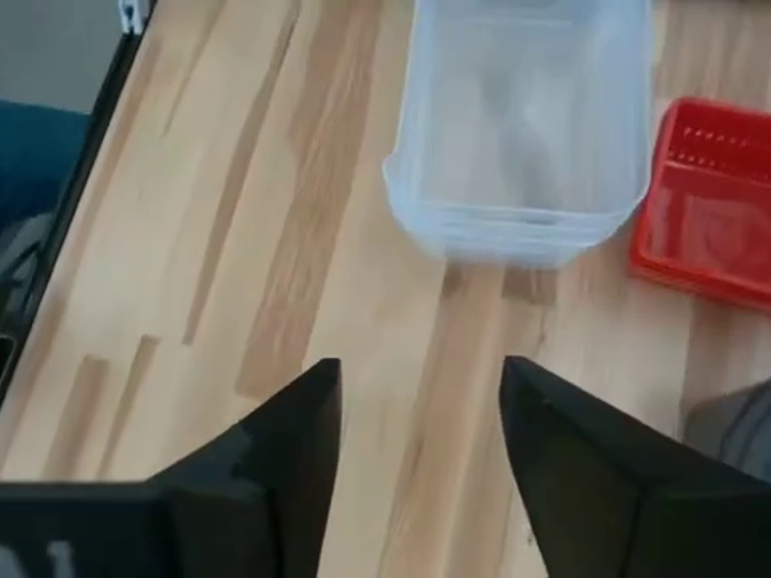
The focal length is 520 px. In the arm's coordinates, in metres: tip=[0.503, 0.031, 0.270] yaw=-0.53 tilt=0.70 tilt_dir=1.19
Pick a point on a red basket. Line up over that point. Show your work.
Red basket: at (757, 233)
Spot straight below the gripper: (432, 444)
Offset right in the image ≈ 0.236 m
Offset up in the image ≈ 0.143 m
Image right, in the arm's axes = (cos(yaw), sin(yaw)) = (cos(-0.53), sin(-0.53)) = (0.863, -0.506)
Image up, in the arm's axes = (-sin(yaw), cos(yaw)) = (0.506, 0.863)
Move = offset right × image right + offset up × image up = 0.236 × (0.863, -0.506) + 0.143 × (0.506, 0.863) = (0.276, 0.004) m
Target = tip + move = (0.503, 0.031) + (0.276, 0.004) = (0.779, 0.035) m
Distance to move = √(0.276² + 0.004²) = 0.276 m
Lined up before the move (within 0.02 m)? 0.276 ≥ 0.02, so no
